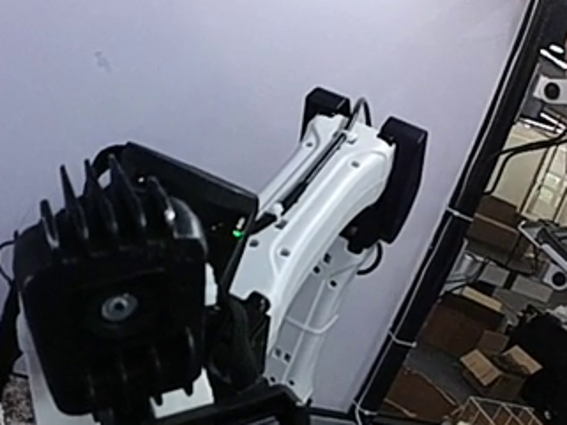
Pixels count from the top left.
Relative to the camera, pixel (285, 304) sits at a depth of 329 millimetres.
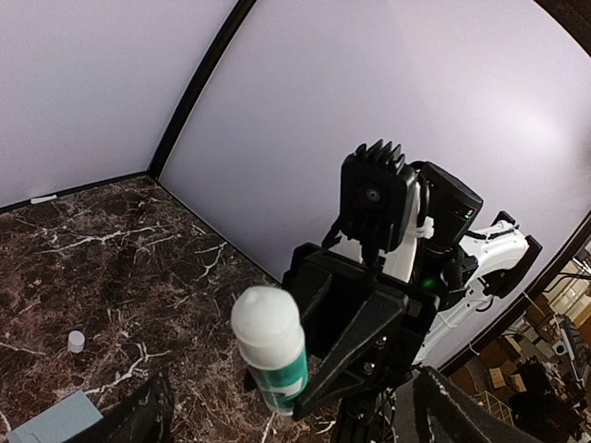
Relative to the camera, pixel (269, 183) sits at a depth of 783 millimetres.
